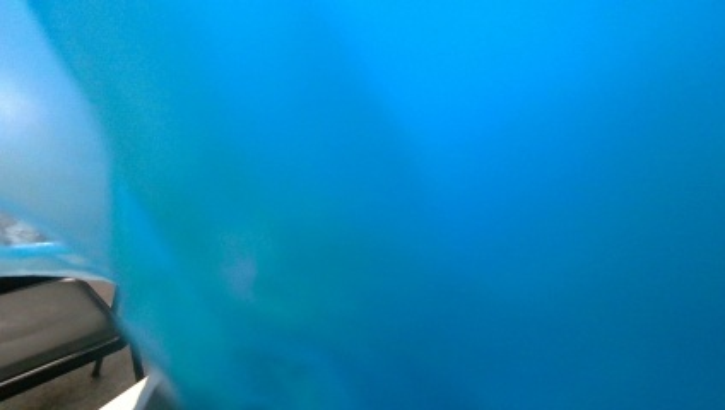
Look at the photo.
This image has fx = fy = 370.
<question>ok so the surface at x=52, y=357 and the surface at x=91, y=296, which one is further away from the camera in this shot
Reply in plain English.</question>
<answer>Checking the surface at x=52, y=357 against the surface at x=91, y=296, the farther from the camera turns out to be the surface at x=91, y=296.</answer>
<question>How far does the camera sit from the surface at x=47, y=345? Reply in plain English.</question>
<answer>The surface at x=47, y=345 has a depth from the camera of 0.864 meters.</answer>
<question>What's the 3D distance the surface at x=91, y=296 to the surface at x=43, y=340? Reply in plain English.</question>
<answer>The surface at x=91, y=296 and the surface at x=43, y=340 sit about 0.189 meters from each other.</answer>
